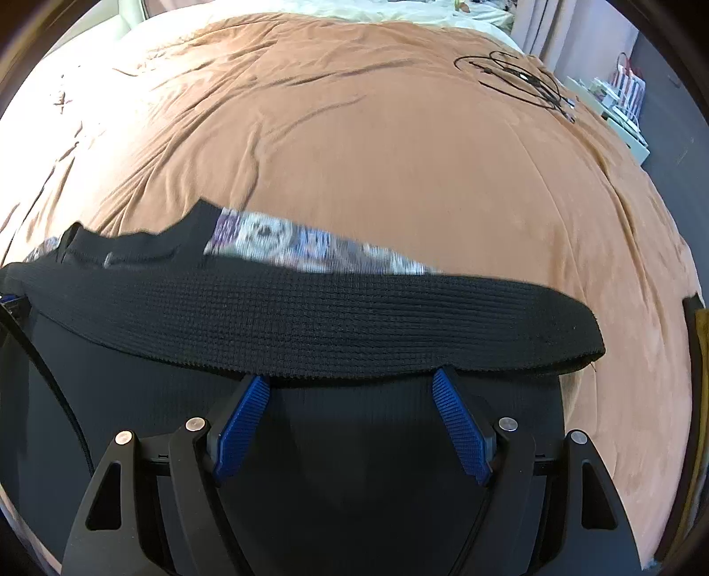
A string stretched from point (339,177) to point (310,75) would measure 0.220 metres.
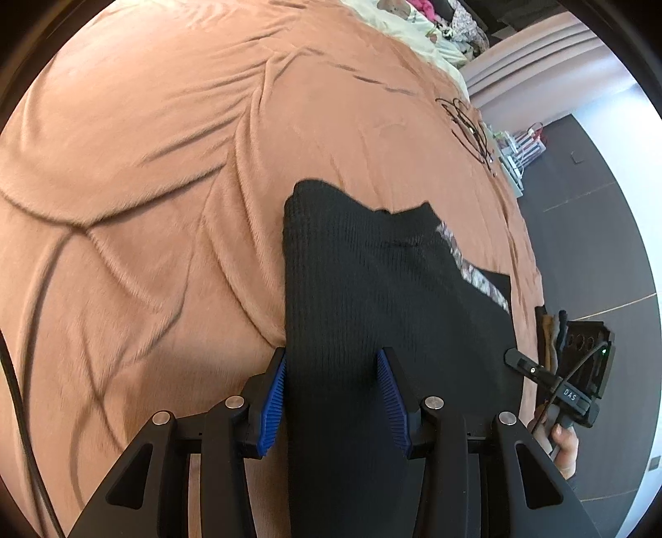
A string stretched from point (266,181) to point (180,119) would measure 0.070 metres.
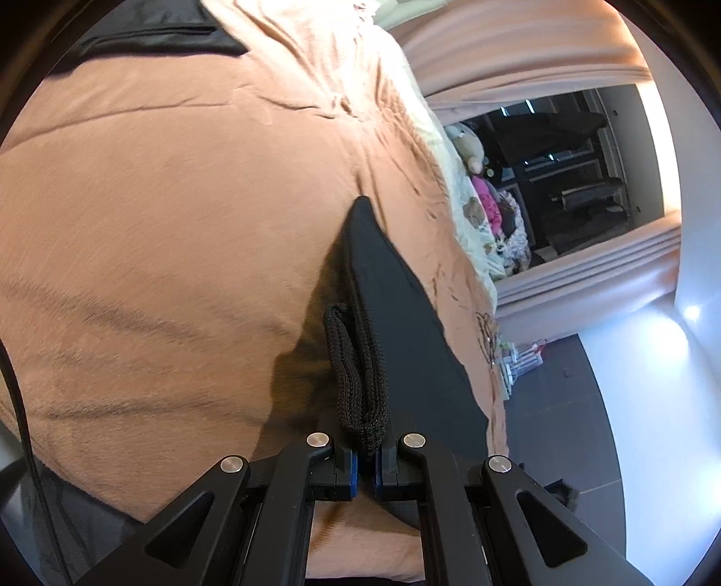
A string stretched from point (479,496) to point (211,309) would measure 0.135 metres.
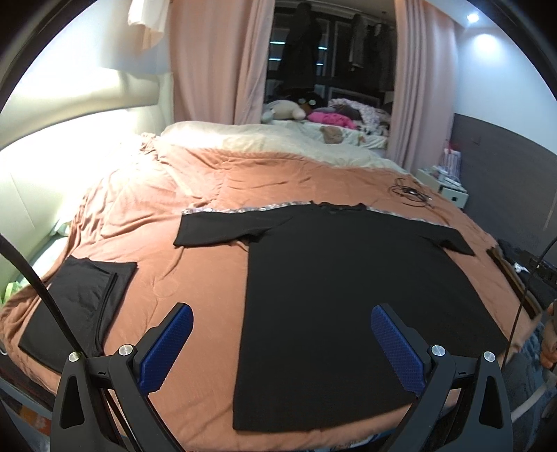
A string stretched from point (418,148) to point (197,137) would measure 1.719 metres.
